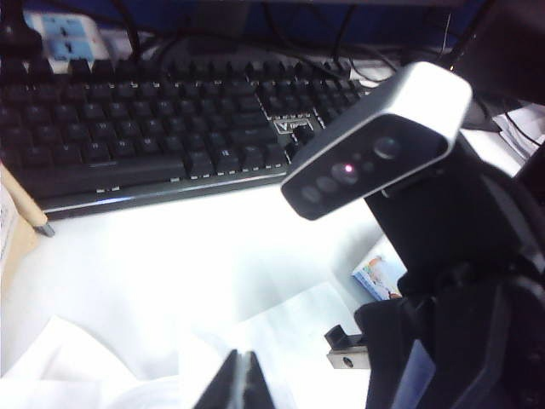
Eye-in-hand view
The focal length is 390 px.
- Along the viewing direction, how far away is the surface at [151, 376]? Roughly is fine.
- I'd estimate 10 inches.
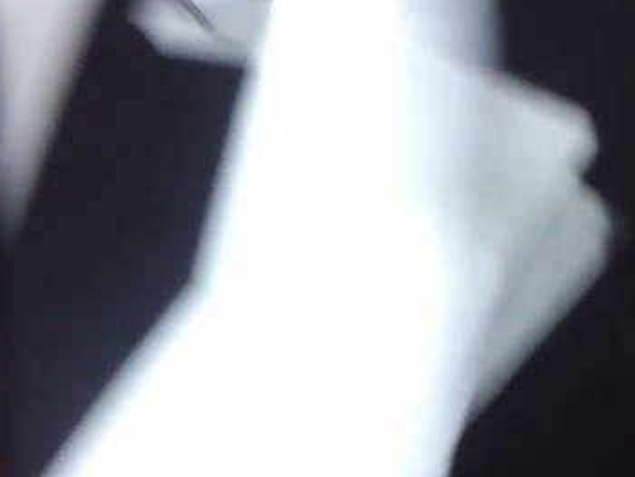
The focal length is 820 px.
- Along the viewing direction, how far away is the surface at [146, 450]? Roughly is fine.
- I'd estimate 6 inches.
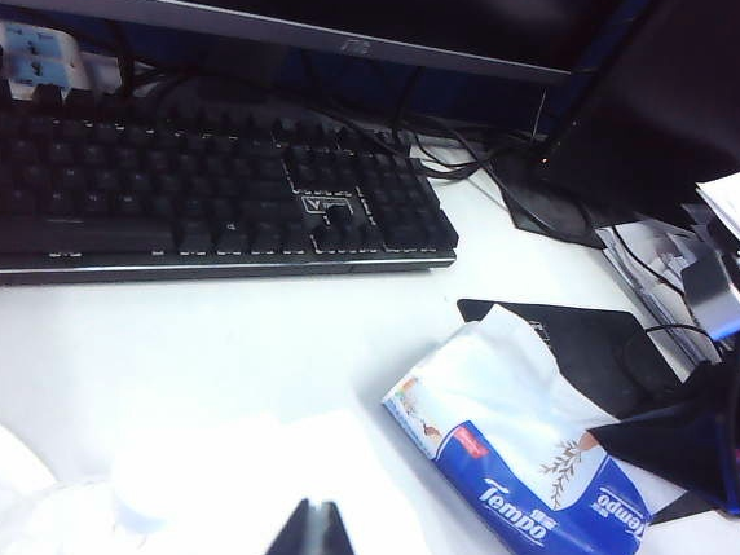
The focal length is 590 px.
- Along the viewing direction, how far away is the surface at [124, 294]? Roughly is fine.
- I'd estimate 14 inches.
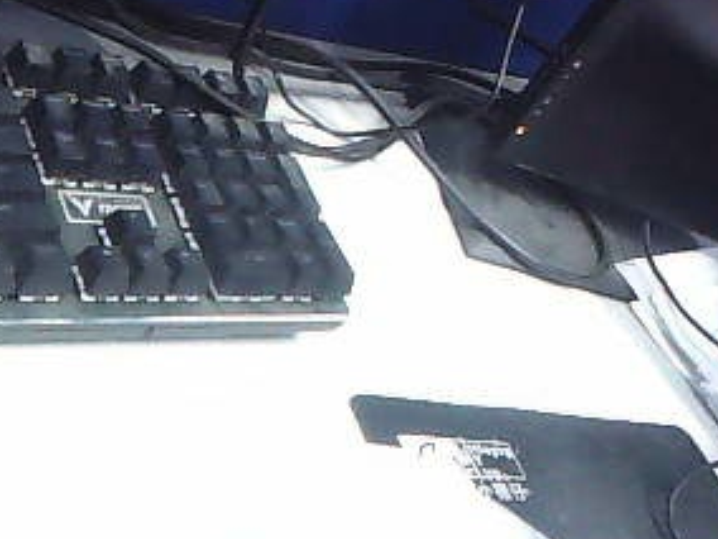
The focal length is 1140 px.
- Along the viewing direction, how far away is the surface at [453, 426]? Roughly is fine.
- I'd estimate 22 inches.
